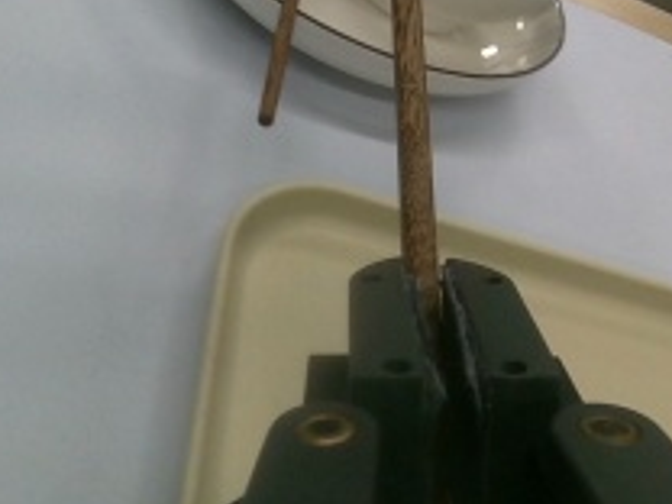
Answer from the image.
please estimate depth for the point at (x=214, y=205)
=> Somewhere near 0.210 m.
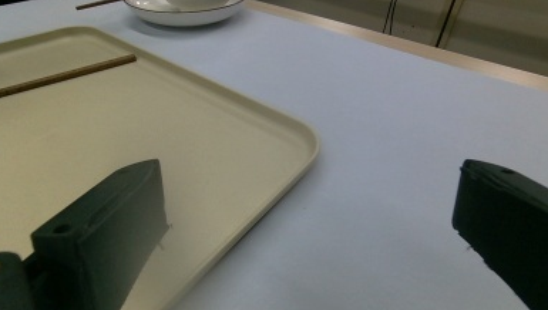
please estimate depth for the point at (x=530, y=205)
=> Somewhere near 0.069 m.
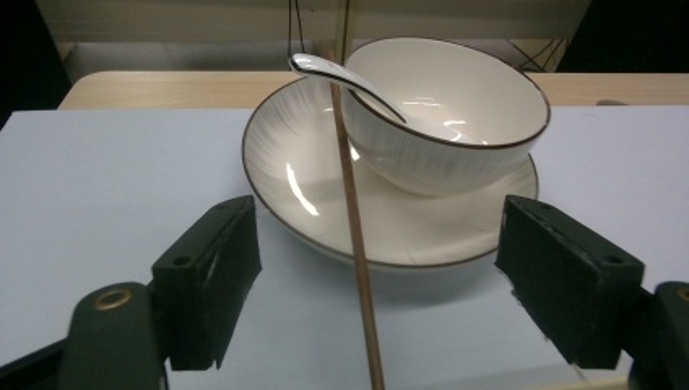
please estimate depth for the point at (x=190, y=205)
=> Somewhere near 0.213 m.
